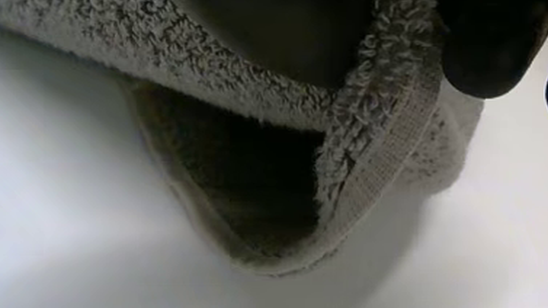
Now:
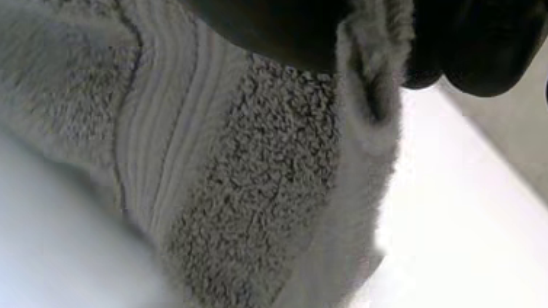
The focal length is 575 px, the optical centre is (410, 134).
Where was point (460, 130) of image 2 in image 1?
out of view
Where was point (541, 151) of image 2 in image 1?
out of view
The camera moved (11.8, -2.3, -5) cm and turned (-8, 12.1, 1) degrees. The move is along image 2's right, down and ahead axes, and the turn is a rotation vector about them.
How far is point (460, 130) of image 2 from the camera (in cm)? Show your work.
Same point in image 1: out of view, so can't triangulate
Depth ≈ 71.1 cm
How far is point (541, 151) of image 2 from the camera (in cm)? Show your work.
Same point in image 1: out of view, so can't triangulate
Depth ≈ 72.2 cm
